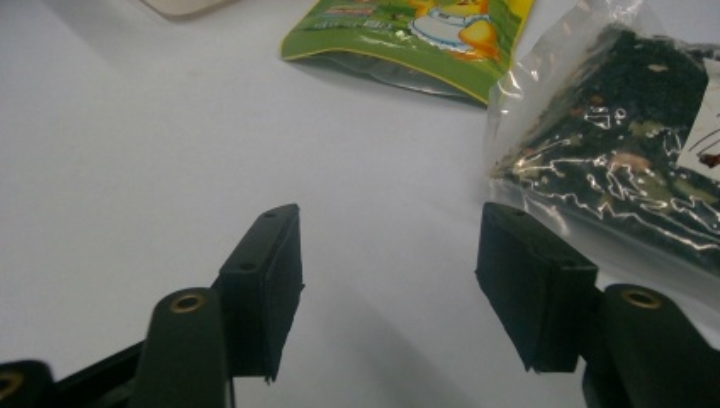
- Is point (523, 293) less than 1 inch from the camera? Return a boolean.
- False
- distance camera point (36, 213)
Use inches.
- 6.9 inches
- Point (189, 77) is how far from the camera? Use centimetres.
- 23.8 centimetres
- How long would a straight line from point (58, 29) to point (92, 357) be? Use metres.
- 0.267 metres
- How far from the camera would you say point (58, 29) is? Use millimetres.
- 276 millimetres
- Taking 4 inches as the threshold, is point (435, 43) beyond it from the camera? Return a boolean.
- True
